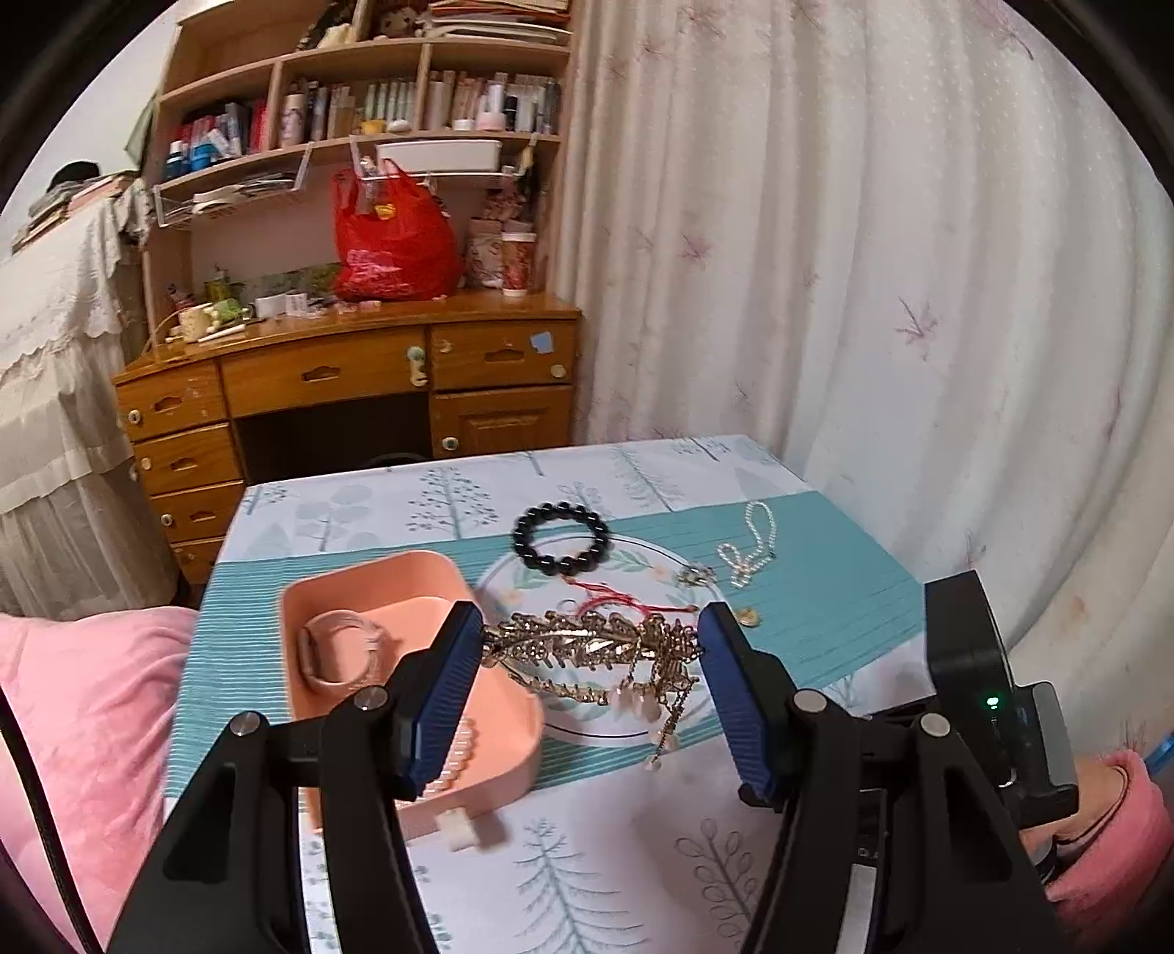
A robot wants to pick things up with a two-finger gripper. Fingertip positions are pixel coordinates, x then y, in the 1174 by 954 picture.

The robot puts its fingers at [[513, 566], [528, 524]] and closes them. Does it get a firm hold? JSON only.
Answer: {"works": false, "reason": "finger_hits_object"}

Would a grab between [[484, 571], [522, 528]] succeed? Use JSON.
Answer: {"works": false, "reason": "finger_hits_object"}

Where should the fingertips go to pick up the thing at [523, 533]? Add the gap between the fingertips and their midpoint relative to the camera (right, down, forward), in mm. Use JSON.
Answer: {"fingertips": [[508, 536], [611, 542]], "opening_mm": 90, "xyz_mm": [-22, 36, 393]}

